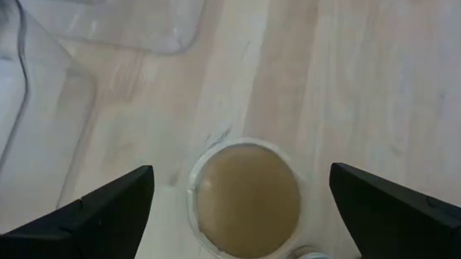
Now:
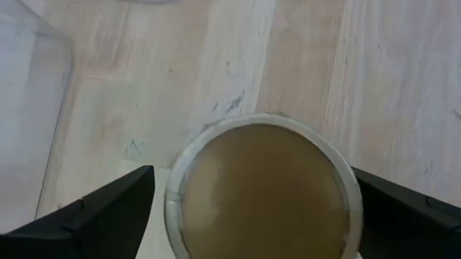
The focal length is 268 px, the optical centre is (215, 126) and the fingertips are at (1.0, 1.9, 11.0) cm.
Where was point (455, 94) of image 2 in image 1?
[392, 133]
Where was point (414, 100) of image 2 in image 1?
[362, 137]
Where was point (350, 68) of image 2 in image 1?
[314, 109]
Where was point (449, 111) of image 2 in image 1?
[387, 146]
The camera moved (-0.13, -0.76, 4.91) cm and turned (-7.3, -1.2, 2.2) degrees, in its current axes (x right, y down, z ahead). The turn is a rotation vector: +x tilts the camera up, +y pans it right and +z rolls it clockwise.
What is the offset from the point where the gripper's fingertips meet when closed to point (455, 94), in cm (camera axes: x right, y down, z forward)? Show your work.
Match in image 1: (392, 133)
Lens distortion: small
With the camera's turn undone = (392, 133) rotated by (7.3, 1.2, -2.2) degrees = (401, 92)
Shift in x = 401 − 455 = -54 px
Pixels from centre = 401 − 215 = 186 px
Depth = (focal length × move right − pixels from centre × move ahead) / shift = (268 × (-0.13) − 186 × 4.91) / (-54) = (-34.84 − 913.26) / (-54) = -948.1 / (-54) = 17.6 cm
Right of the camera ≈ 16.0 cm
Down from the camera ≈ -2.1 cm
From the fingertips = (right, down, depth) − fingertips = (16.0, -2.1, 17.6) − (1.0, 1.9, 11.0) = (15.0, -4.0, 6.6) cm
Would the fingertips close on that exact spot? no
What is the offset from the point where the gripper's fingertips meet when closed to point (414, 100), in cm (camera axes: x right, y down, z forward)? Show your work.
Match in image 1: (362, 137)
Lens distortion: small
With the camera's turn undone = (362, 137) rotated by (7.3, 1.2, -2.2) degrees = (370, 97)
Shift in x = 370 − 414 = -44 px
Pixels from centre = 370 − 215 = 155 px
Depth = (focal length × move right − pixels from centre × move ahead) / shift = (268 × (-0.13) − 155 × 4.91) / (-44) = (-34.84 − 761.05) / (-44) = -795.89 / (-44) = 18.1 cm
Right of the camera ≈ 13.6 cm
Down from the camera ≈ -1.7 cm
From the fingertips = (right, down, depth) − fingertips = (13.6, -1.7, 18.1) − (1.0, 1.9, 11.0) = (12.6, -3.6, 7.1) cm
Would the fingertips close on that exact spot? no
